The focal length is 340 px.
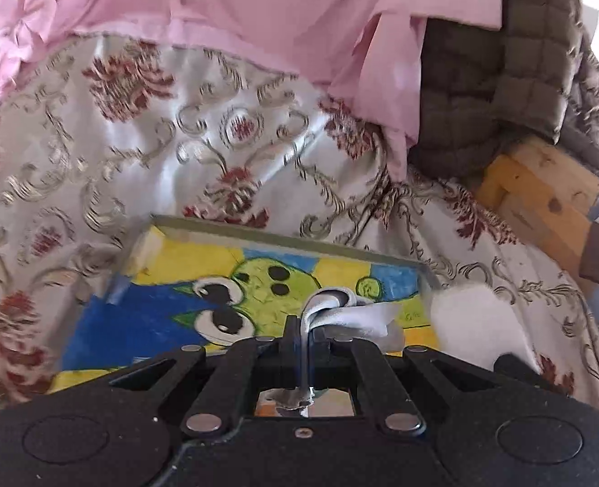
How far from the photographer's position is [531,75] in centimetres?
43.4

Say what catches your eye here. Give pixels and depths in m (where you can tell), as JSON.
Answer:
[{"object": "brown quilted blanket", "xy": [504, 79], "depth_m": 0.481}, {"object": "white bulge", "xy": [472, 320]}, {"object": "white cloth", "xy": [346, 315], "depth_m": 0.140}, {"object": "shallow tray", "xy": [255, 243], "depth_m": 0.396}]

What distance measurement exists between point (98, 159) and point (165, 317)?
216mm

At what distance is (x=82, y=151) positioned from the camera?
0.345 meters

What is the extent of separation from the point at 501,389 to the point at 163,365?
3.45 inches

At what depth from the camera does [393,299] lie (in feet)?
1.305

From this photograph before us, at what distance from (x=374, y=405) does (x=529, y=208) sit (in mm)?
586

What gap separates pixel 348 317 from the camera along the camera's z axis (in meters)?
0.141

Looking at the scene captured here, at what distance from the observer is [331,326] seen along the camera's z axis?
0.139 metres

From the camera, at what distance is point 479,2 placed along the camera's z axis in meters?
0.466

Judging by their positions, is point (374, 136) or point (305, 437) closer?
point (305, 437)

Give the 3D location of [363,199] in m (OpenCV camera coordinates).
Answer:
(0.097, -0.067, 0.503)

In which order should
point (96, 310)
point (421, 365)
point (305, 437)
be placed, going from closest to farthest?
point (305, 437) → point (421, 365) → point (96, 310)

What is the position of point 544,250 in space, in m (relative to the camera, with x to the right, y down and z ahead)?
(0.404, 0.012, 0.453)

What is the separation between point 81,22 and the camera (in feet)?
1.729

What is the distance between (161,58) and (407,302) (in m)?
0.516

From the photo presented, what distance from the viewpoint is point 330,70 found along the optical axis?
2.484 feet

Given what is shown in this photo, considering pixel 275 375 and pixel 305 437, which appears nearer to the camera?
pixel 305 437
